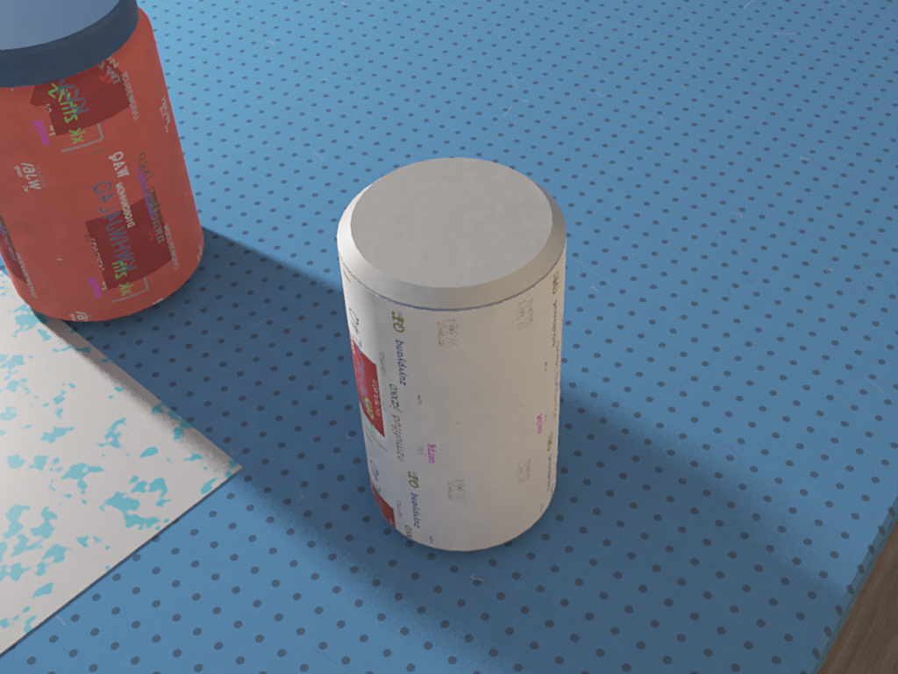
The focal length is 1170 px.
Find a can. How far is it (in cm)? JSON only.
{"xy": [457, 347], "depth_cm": 32.6}
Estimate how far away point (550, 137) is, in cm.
56.7
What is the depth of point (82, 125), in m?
0.42
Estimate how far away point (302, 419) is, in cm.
44.6
